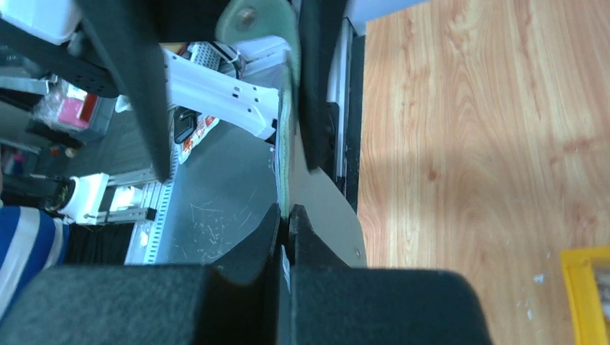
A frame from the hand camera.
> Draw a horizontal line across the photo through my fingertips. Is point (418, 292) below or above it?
below
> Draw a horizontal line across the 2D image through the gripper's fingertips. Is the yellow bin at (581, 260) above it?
no
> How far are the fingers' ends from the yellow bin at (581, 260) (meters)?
approx. 0.323 metres
